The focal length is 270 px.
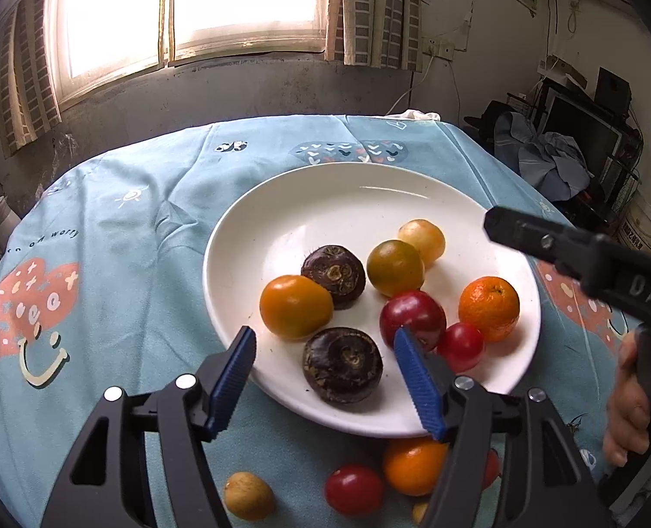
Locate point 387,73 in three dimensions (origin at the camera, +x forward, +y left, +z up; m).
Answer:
(0.817, -0.242, 0.735)

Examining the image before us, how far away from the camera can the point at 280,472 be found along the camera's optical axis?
4.23 inches

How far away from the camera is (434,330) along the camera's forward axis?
13.7 cm

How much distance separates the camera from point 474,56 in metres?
0.788

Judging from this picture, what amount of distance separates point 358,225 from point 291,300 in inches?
4.80

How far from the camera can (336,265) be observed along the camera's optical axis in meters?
0.173

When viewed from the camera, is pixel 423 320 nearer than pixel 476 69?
Yes

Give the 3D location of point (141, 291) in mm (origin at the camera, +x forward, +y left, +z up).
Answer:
(174, 146, -23)

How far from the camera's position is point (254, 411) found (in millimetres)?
131

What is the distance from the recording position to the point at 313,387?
4.93 inches

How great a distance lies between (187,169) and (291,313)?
0.279 meters

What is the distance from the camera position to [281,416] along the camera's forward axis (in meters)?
0.130

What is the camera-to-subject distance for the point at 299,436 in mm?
123

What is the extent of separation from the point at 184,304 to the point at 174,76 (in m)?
0.903

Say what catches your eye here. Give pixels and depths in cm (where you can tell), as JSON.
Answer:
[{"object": "red tomato", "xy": [354, 490]}, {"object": "orange tomato", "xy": [296, 307], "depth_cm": 14.2}, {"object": "white plate", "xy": [307, 203], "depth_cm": 24.6}, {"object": "mandarin", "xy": [489, 308], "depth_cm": 14.2}]

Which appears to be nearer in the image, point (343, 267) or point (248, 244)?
point (343, 267)

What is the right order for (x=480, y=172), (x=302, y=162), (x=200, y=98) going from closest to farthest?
(x=302, y=162) < (x=480, y=172) < (x=200, y=98)

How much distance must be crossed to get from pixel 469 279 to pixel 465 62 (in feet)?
3.985
